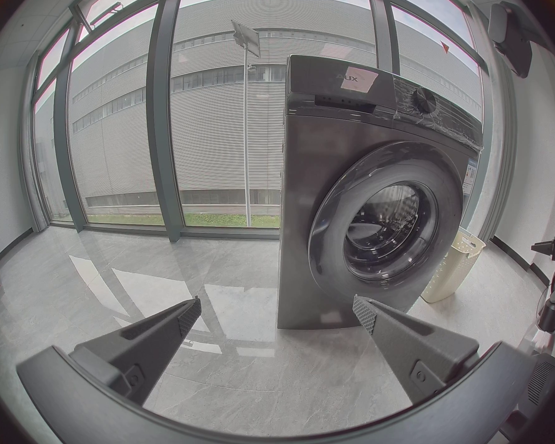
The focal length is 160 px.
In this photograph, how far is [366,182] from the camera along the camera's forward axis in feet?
0.95

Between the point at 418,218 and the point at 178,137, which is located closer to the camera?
the point at 418,218

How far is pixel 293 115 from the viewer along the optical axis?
257mm

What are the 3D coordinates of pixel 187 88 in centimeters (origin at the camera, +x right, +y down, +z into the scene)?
(-58.2, -86.7, 77.3)

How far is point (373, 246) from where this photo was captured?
19.10 inches

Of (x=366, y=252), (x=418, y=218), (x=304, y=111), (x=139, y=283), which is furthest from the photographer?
(x=139, y=283)

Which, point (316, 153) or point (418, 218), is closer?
point (316, 153)

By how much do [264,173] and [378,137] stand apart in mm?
859

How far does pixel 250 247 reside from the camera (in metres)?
1.10

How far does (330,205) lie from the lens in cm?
30.4

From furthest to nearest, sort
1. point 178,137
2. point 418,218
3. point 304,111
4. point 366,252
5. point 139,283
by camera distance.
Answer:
point 178,137
point 139,283
point 366,252
point 418,218
point 304,111

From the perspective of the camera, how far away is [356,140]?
0.27 m

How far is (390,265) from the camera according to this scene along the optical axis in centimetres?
45.5

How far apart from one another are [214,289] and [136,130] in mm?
1250

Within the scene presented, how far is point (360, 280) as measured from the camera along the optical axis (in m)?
0.43

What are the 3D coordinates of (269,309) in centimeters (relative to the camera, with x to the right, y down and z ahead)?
(-3.6, 39.1, 67.5)

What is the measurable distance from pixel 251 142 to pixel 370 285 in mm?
987

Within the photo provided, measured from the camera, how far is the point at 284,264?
1.353 feet

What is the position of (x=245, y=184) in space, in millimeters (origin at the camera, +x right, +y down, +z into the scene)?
(-217, -260, 1091)

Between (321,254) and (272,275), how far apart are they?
580mm

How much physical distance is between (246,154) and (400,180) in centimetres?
91.3

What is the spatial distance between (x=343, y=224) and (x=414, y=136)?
0.25 metres
